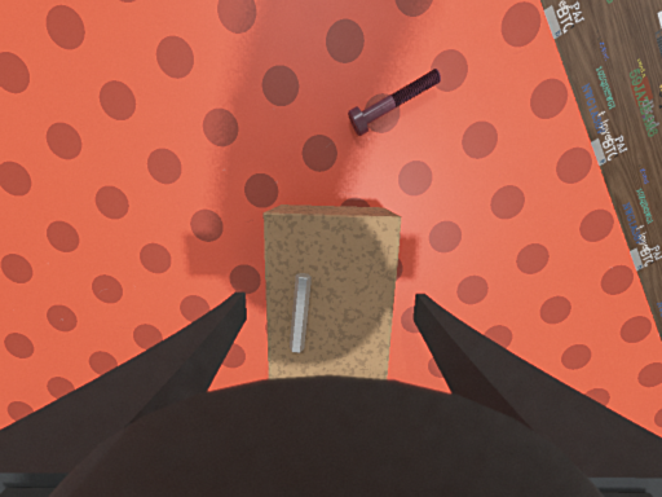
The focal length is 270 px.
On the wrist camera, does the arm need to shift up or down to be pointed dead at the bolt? Up
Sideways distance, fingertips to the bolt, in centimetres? 3.4 centimeters to the right
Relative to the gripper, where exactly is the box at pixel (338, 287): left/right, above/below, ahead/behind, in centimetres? 0.4 centimeters to the right, 0.6 centimeters up, 0.7 centimeters forward
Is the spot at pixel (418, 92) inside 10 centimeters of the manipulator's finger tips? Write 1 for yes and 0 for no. 0
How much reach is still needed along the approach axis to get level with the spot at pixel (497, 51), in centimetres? 5.6 centimeters
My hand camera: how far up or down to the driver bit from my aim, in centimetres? 0.4 centimeters down
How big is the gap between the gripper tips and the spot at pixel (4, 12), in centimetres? 24.2 centimeters
